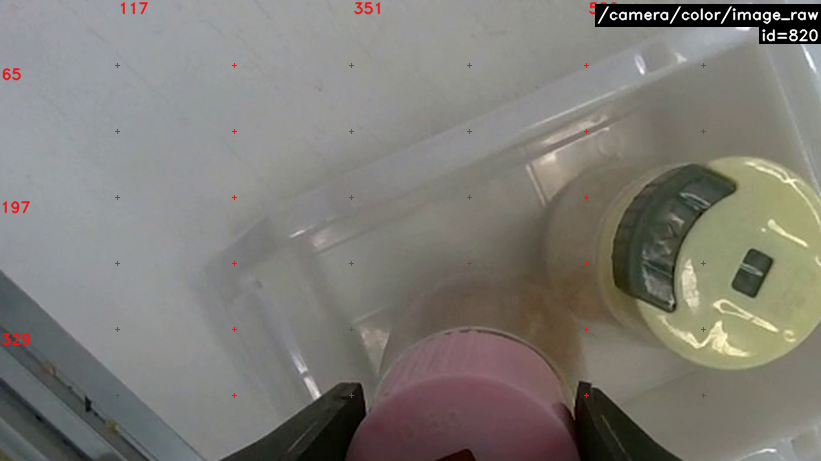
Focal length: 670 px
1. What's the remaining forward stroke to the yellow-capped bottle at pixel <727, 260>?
0.021 m
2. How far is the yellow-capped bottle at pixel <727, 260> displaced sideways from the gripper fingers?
right by 0.056 m
